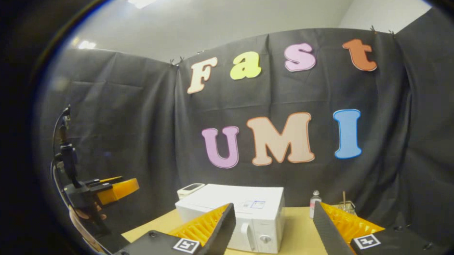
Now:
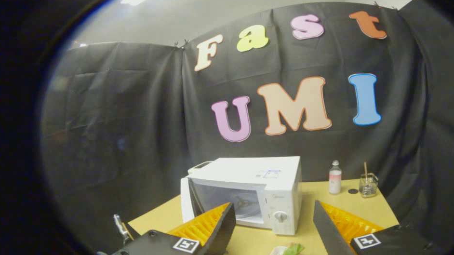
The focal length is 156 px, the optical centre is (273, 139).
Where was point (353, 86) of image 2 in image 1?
[337, 122]
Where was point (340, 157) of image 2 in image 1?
[320, 187]
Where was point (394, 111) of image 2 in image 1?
[375, 144]
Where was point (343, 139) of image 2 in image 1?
[324, 171]
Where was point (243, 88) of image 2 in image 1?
[233, 118]
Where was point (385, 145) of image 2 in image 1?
[364, 176]
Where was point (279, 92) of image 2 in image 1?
[267, 126]
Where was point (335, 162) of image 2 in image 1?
[315, 192]
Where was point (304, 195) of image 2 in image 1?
[286, 220]
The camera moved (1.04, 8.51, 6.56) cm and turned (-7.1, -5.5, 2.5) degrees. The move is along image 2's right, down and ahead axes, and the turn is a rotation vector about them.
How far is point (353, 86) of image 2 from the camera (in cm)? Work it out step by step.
Same point in image 1: (337, 122)
Lens distortion: too large to triangulate
Depth by eye ≈ 67.2 cm
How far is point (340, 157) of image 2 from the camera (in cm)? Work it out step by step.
Same point in image 1: (320, 187)
Lens distortion: too large to triangulate
Depth by eye ≈ 78.3 cm
